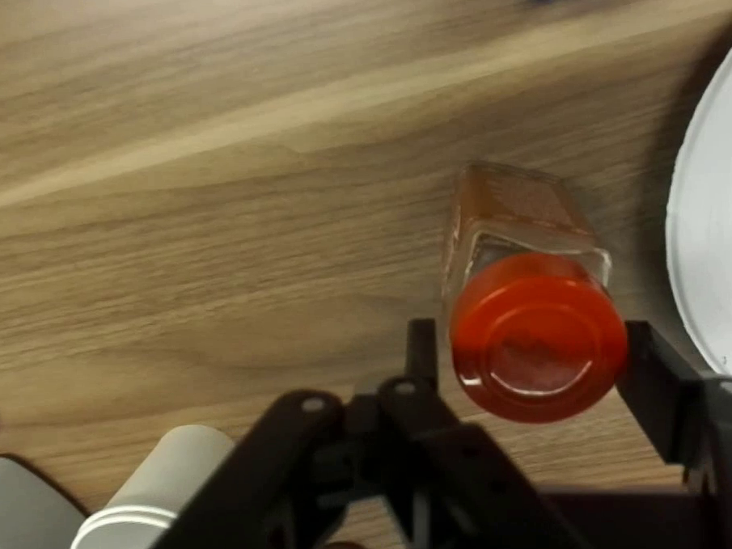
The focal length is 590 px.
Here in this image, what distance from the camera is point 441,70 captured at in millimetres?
221

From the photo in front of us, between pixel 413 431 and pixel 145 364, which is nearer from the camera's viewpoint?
pixel 413 431

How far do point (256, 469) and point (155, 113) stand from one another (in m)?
0.182

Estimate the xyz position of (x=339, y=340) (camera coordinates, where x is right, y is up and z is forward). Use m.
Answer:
(-0.012, -0.031, 0.277)

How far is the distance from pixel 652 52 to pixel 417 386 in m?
0.164

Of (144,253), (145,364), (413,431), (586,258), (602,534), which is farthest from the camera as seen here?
(145,364)

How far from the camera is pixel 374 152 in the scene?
23.7 centimetres

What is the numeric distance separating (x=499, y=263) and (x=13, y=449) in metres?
0.293

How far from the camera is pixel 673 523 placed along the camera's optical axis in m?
0.085

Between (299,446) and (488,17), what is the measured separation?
17.2 centimetres

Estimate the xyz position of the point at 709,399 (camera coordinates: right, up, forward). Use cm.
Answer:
(6.9, -2.5, 11.3)

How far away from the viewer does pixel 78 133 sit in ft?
0.816

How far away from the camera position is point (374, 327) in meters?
0.271

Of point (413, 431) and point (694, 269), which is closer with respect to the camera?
point (413, 431)

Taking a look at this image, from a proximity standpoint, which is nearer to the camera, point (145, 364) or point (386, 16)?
point (386, 16)

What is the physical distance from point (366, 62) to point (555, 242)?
10.8 centimetres

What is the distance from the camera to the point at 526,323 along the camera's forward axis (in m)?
0.140

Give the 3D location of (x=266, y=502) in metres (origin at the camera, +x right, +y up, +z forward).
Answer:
(-0.015, -0.035, 0.092)

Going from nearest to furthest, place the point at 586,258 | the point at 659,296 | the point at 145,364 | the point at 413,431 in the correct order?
the point at 413,431
the point at 586,258
the point at 659,296
the point at 145,364

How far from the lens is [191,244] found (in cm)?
26.4

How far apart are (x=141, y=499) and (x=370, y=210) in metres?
0.151

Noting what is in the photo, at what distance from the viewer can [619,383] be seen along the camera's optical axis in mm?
161

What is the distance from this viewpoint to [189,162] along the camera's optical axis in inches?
9.78
